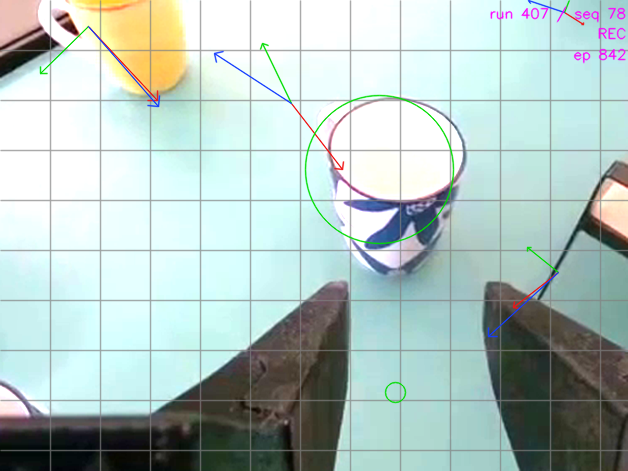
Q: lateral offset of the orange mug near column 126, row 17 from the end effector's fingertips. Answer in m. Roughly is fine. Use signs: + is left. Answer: 0.20
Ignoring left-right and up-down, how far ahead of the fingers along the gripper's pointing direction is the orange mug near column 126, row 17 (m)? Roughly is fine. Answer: 0.35
